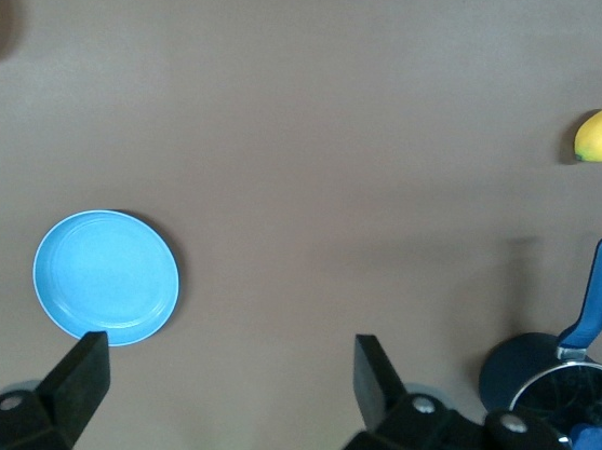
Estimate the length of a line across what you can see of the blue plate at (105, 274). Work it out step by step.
Physical span ≈ 20.0 cm
Edge pixels: (34, 260), (177, 293)
Span in the image = √((177 − 34)² + (293 − 260)²) = 147 px
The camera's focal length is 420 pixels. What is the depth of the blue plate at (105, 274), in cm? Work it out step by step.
Depth = focal length × physical span / span in the image = 420 × 20.0 / 147 = 57.1 cm
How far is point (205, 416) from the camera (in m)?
0.637
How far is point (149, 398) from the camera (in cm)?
63.1
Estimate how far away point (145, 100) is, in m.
0.540
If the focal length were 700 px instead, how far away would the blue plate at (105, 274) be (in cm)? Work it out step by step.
Depth = focal length × physical span / span in the image = 700 × 20.0 / 147 = 95.2 cm
